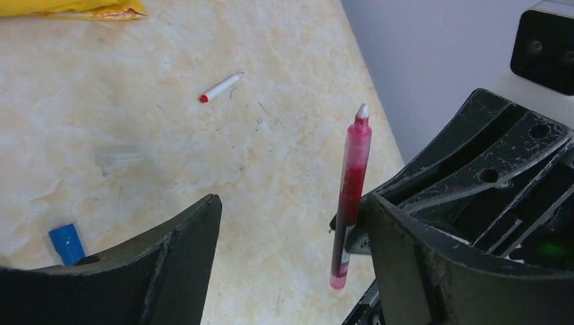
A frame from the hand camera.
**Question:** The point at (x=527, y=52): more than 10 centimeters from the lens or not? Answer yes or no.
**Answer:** yes

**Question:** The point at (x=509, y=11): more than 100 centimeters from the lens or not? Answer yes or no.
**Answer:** no

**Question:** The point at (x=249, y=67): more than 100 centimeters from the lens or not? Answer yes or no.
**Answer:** no

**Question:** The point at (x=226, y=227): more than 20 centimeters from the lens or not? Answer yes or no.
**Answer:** yes

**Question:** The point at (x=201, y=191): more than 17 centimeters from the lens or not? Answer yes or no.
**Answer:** yes

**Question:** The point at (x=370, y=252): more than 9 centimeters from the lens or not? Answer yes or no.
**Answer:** yes

